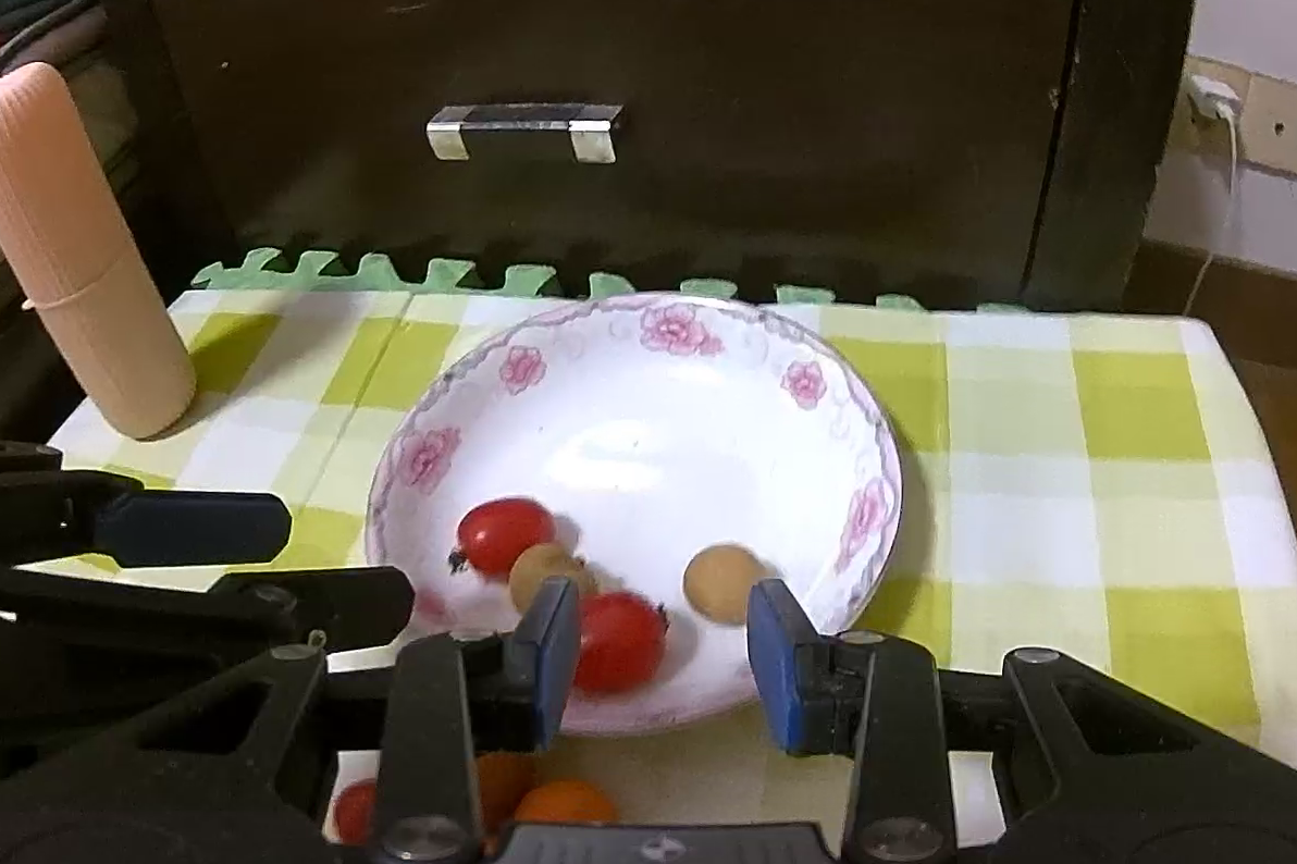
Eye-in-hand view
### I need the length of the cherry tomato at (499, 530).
A ruler laid along the cherry tomato at (499, 530) would read about 3.8 cm.

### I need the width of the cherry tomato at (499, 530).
The breadth of the cherry tomato at (499, 530) is about 2.3 cm.

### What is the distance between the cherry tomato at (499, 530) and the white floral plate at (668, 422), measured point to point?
The segment joining the cherry tomato at (499, 530) and the white floral plate at (668, 422) has a length of 8.5 cm.

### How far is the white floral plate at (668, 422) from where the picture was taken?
In this image, the depth of the white floral plate at (668, 422) is roughly 32.0 cm.

